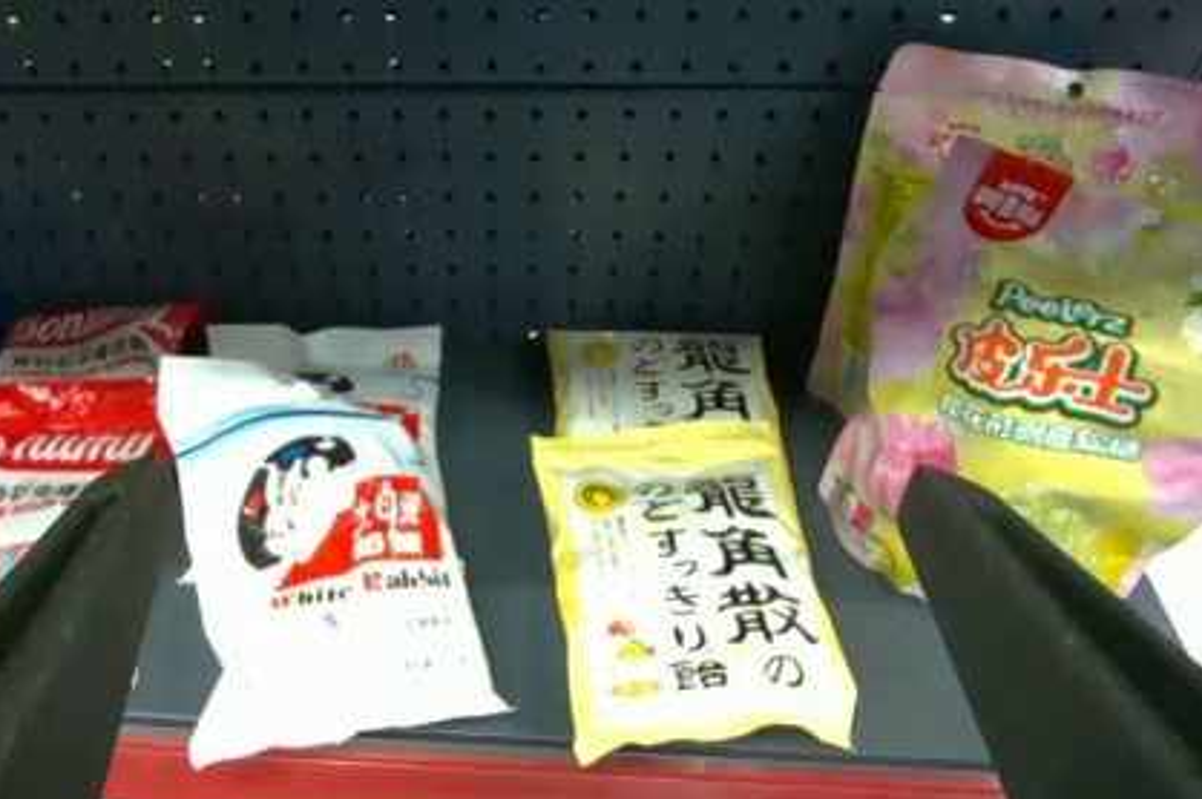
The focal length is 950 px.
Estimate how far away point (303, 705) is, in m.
0.34
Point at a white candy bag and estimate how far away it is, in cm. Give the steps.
Location: (337, 616)
Edges: (193, 561), (451, 537)
Size in pixels = √((451 - 193)² + (561 - 537)²) = 259 px
True size ≈ 10.3 cm
Distance from the camera = focal length × true size / size in pixels = 950 × 10.3 / 259 = 37.8 cm
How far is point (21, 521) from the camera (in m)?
0.39
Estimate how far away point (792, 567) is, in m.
0.39
